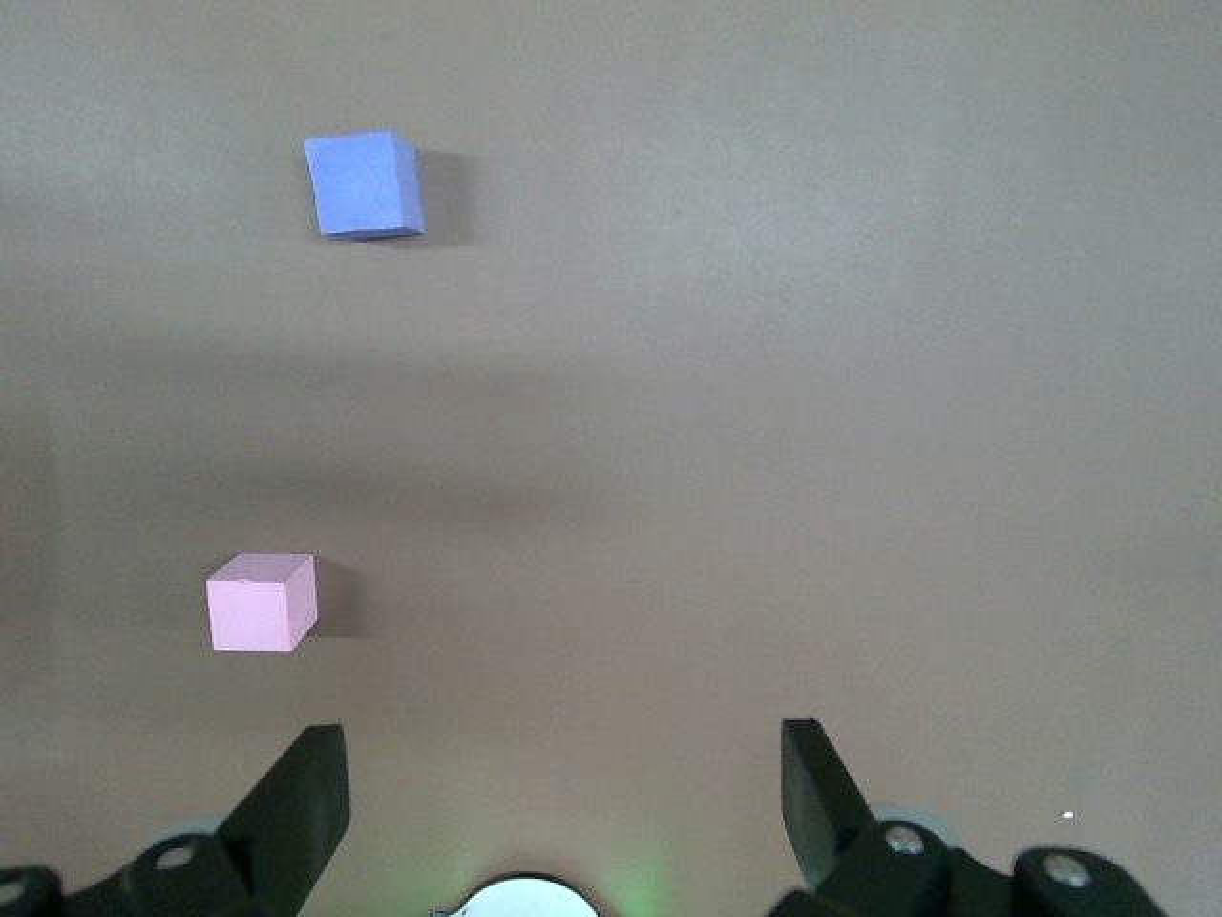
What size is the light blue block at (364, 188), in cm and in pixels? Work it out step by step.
True span ≈ 6.5 cm
Endpoints: (359, 135), (369, 238)
Apparent span = √((369 - 359)² + (238 - 135)²) = 103 px
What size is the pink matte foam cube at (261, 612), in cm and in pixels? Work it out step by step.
True span ≈ 7.9 cm
Endpoints: (261, 554), (261, 650)
Apparent span = 650 - 554 = 96 px
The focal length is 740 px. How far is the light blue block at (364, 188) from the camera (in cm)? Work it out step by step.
Distance from the camera = focal length · true span / apparent span = 740 · 6.5 / 103 = 46.7 cm
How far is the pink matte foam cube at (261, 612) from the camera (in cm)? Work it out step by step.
Distance from the camera = focal length · true span / apparent span = 740 · 7.9 / 96 = 60.9 cm
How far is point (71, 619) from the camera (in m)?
0.633
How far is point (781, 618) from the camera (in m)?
0.630
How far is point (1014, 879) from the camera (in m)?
0.100
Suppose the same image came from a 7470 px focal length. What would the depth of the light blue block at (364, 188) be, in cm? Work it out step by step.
Distance from the camera = focal length · true span / apparent span = 7470 · 6.5 / 103 = 471.4 cm
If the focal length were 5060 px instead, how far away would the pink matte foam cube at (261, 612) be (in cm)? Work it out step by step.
Distance from the camera = focal length · true span / apparent span = 5060 · 7.9 / 96 = 416.4 cm
